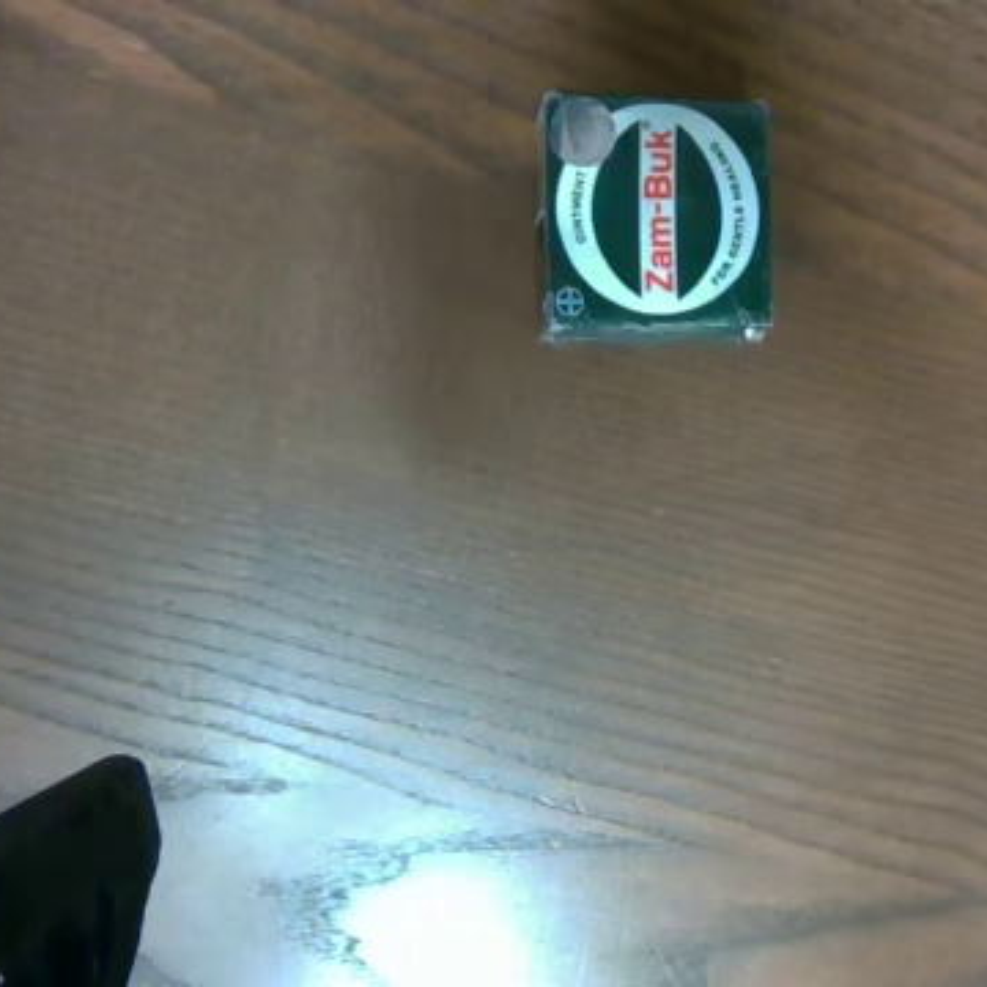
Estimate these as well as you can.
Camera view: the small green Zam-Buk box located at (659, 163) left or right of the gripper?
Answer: I'd say right.
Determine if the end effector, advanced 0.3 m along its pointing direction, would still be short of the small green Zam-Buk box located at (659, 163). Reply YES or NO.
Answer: NO
